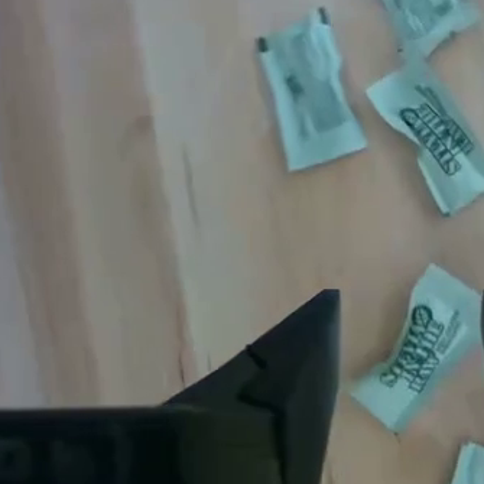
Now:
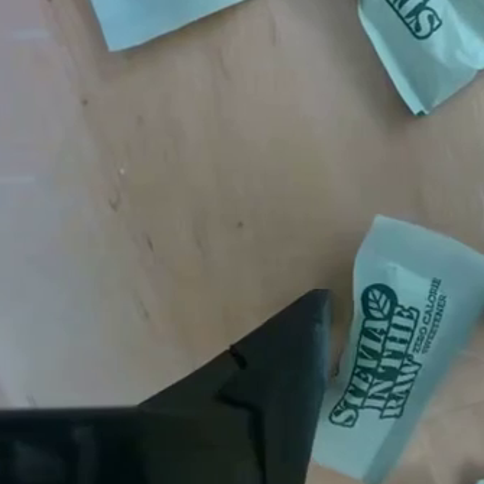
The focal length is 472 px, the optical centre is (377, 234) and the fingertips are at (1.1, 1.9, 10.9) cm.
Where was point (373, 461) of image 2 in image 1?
[399, 417]
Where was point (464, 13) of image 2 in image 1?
[473, 163]
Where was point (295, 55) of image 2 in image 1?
[382, 179]
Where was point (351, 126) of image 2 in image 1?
[408, 219]
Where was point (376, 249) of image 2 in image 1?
[425, 285]
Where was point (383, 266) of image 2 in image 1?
[428, 296]
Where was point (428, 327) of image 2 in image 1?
[447, 338]
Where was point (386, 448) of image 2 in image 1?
[409, 410]
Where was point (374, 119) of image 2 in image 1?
[422, 216]
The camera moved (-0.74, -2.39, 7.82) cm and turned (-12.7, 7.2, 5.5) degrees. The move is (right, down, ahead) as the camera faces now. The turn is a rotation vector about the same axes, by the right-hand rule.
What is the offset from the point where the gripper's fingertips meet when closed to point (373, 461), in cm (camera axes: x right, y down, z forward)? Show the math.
In image 1: (399, 417)
Lens distortion: small
Corrected for the turn = (399, 417) rotated by (12.7, -7.2, -5.5) degrees = (352, 305)
Disparity in y = 305 − 461 = -156 px
Pixels from centre = 305 − 234 = 71 px
Depth = (focal length × move down − pixels from centre × move ahead) ÷ disparity = (472 × (-2.39) − 71 × 7.82) ÷ (-156) = (-1128.08 − 555.22) ÷ (-156) = -1683.3 ÷ (-156) = 10.8 cm
Right of the camera = (x − centre x) × depth ÷ focal length = (373 − 377) × 10.8 ÷ 472 = -0.1 cm
Down from the camera = (y − centre y) × depth ÷ focal length = (461 − 234) × 10.8 ÷ 472 = 5.2 cm
Offset = (right, down, depth) − fingertips = (-0.1, 5.2, 10.8) − (1.1, 1.9, 10.9) = (-1.2, 3.3, -0.1) cm
If I closed now, would that point be between the fingertips? no
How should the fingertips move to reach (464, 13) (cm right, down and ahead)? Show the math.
In image 1: (473, 163)
Lens distortion: small
Corrected for the turn = (473, 163) rotated by (12.7, -7.2, -5.5) degrees = (404, 46)
Disparity in x = 404 − 464 = -60 px
Pixels from centre = 404 − 377 = 27 px
Depth = (focal length × move right − pixels from centre × move ahead) ÷ disparity = (472 × (-0.74) − 27 × 7.82) ÷ (-60) = (-349.28 − 211.14) ÷ (-60) = -560.42 ÷ (-60) = 9.3 cm
Right of the camera = (x − centre x) × depth ÷ focal length = (464 − 377) × 9.3 ÷ 472 = 1.7 cm
Down from the camera = (y − centre y) × depth ÷ focal length = (13 − 234) × 9.3 ÷ 472 = -4.4 cm
Offset = (right, down, depth) − fingertips = (1.7, -4.4, 9.3) − (1.1, 1.9, 10.9) = (0.6, -6.3, -1.6) cm
If I closed now, would that point be between the fingertips? no
